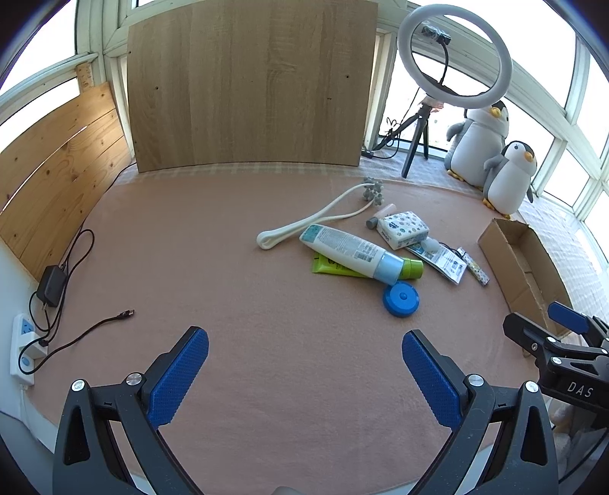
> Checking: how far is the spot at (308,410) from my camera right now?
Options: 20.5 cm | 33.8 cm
20.5 cm
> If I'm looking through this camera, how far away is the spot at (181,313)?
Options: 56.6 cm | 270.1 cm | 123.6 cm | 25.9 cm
25.9 cm
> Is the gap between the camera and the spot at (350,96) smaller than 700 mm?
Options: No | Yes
Yes
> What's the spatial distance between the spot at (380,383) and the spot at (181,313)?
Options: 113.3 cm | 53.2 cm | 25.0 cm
25.0 cm
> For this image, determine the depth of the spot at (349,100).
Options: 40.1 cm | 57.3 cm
40.1 cm
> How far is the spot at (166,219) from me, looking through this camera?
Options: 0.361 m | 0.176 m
0.361 m
